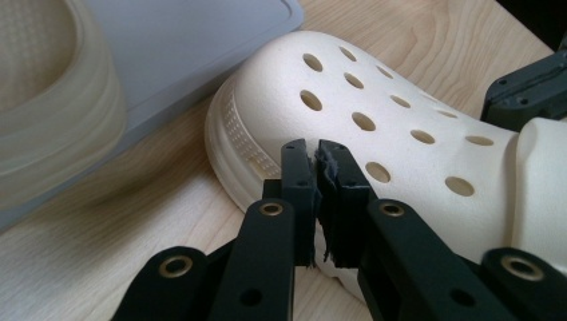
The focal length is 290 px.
I want to know how far the surface at x=249, y=36 is from the surface at x=195, y=66.
A) 2 cm B) 9 cm C) 18 cm D) 5 cm
D

Which lies at a shorter distance from the camera: the surface at x=52, y=145 or the surface at x=249, y=36?
A) the surface at x=249, y=36 B) the surface at x=52, y=145
B

Does the surface at x=280, y=202 lie beyond 18 cm of the camera?
A) Yes B) No
B

The surface at x=480, y=170 or the surface at x=88, y=246: which one is nearer the camera?
A) the surface at x=88, y=246 B) the surface at x=480, y=170
B

Say which is more distant from the camera: the surface at x=454, y=170 or the surface at x=195, y=66.
A) the surface at x=454, y=170 B) the surface at x=195, y=66
B

Tell me the distance between the surface at x=480, y=170 and the surface at x=88, y=246.
A) 7 cm B) 15 cm
B

